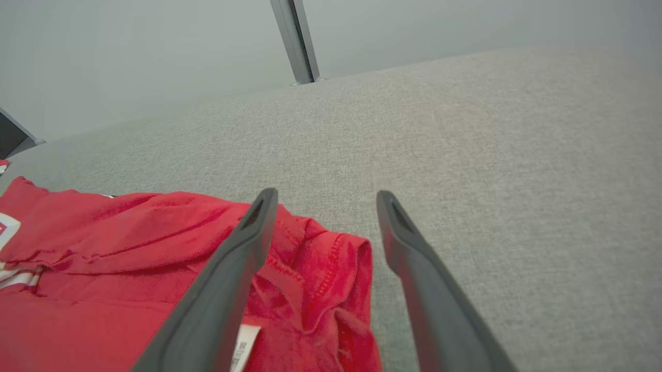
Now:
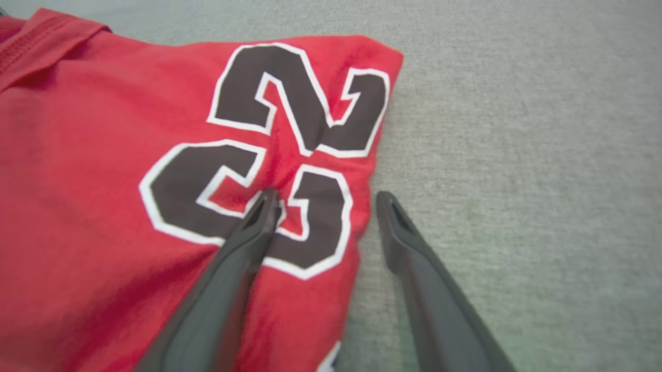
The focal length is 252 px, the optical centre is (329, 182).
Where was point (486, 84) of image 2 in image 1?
[353, 172]
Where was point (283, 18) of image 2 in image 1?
[235, 135]
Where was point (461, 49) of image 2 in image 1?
[343, 148]
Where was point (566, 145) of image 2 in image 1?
hidden
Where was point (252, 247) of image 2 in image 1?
on the gripper
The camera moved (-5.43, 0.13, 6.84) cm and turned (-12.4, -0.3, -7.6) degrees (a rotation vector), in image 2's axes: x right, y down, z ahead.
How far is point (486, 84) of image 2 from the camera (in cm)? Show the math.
In image 1: (353, 172)
Lens distortion: small
With the camera's turn undone = (353, 172) rotated by (12.4, 0.3, 7.6) degrees = (360, 120)
Parallax in x = 360 − 486 = -126 px
Pixels from centre = 360 − 329 = 31 px
Depth = (focal length × move right − pixels from centre × move ahead) ÷ parallax = (252 × (-5.43) − 31 × 6.84) ÷ (-126) = (-1368.36 − 212.04) ÷ (-126) = -1580.4 ÷ (-126) = 12.5 cm
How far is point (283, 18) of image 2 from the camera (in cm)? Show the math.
In image 1: (235, 135)
Lens distortion: small
With the camera's turn undone = (235, 135) rotated by (12.4, 0.3, 7.6) degrees = (241, 62)
Parallax in y = 62 − 18 = 44 px
Pixels from centre = 62 − 182 = -120 px
Depth = (focal length × move down − pixels from centre × move ahead) ÷ parallax = (252 × 0.13 − (-120) × 6.84) ÷ 44 = (32.76 − (-820.8)) ÷ 44 = 853.56 ÷ 44 = 19.4 cm
